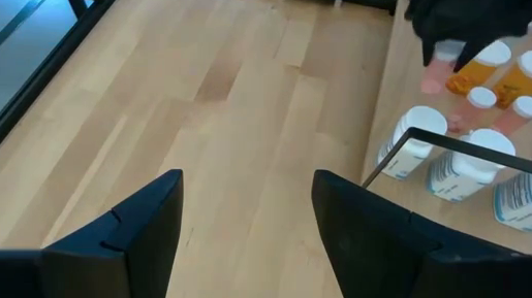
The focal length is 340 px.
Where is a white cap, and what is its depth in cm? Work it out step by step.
Pixel: (480, 96)
Edges: (467, 97), (496, 97)
Size in the image = 496 - 467 = 29 px
Actual size ~ 3.1 cm
Distance = focal length * actual size / size in the image = 340 * 3.1 / 29 = 36.3 cm
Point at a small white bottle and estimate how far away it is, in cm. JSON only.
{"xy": [520, 191], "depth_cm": 33.0}
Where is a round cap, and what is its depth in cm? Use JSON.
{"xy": [527, 106], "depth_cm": 36.2}
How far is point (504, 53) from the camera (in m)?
0.40
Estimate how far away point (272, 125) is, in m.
0.49
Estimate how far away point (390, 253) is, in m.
0.07
